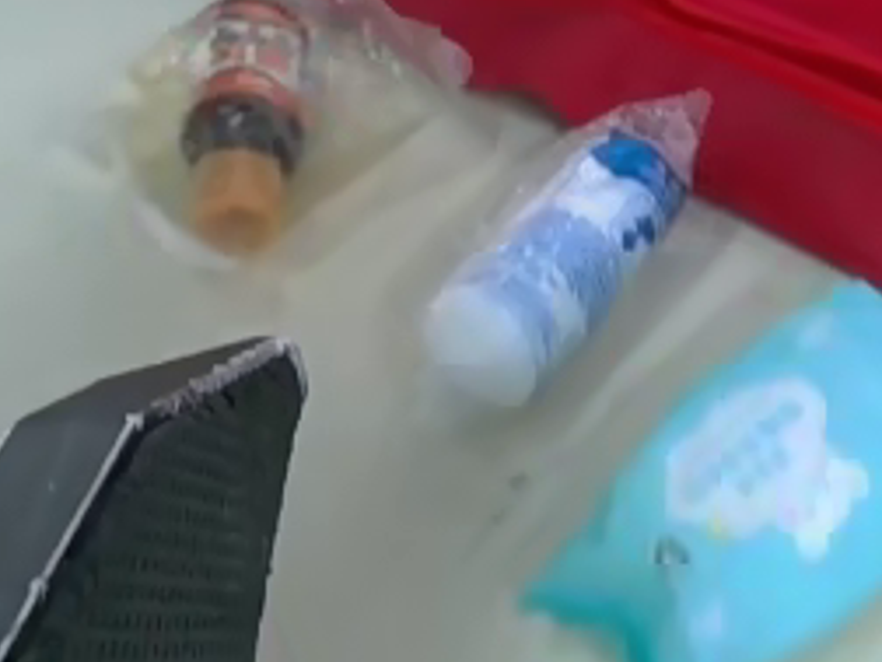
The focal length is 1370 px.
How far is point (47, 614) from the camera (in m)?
0.063
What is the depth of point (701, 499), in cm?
23.7
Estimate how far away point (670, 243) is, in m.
0.300
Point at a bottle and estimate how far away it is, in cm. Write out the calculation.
Position in the image: (246, 113)
Opposite edges: (191, 109), (303, 136)
Size in pixels = sqrt((303 - 191)^2 + (136 - 109)^2) = 115 px
Actual size: about 2.4 cm
Distance = focal length * actual size / size in pixels = 1370 * 2.4 / 115 = 28.6 cm
